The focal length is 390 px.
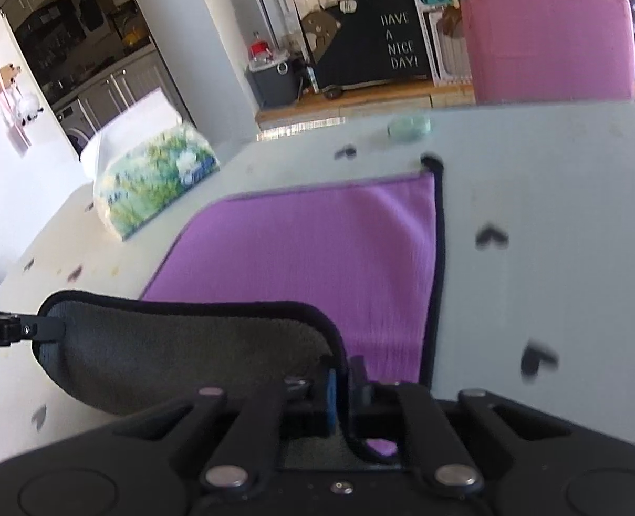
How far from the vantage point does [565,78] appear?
1.243 meters

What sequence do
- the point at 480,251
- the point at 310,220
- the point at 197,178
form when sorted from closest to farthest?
the point at 480,251, the point at 310,220, the point at 197,178

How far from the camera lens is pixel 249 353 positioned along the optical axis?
0.538 feet

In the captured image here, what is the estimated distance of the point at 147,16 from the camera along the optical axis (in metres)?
1.765

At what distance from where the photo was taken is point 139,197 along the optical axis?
1.544 ft

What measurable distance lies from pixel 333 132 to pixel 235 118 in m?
1.860

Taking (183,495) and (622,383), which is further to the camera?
(622,383)

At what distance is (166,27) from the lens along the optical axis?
5.925ft

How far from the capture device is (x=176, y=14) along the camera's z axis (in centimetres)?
173.9

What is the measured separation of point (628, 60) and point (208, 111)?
2.235m

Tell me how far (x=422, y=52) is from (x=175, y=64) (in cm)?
138.1

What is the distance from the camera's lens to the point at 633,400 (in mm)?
158

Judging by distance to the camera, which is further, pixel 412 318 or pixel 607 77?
pixel 607 77

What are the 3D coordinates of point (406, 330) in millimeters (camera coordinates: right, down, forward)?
(58, 47, 248)

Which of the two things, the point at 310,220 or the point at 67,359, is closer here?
the point at 67,359

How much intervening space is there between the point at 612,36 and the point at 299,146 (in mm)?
1520

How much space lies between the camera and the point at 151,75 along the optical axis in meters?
2.090

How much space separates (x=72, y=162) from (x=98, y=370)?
4.170ft

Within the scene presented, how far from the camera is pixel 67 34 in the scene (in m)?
2.388

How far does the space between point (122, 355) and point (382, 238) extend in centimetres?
21.5

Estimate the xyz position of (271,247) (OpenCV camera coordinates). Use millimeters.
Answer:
(-43, -10, 360)

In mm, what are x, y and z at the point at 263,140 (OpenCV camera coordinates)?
(-81, -175, 563)

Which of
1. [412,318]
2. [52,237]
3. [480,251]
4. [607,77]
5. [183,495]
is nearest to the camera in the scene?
[183,495]
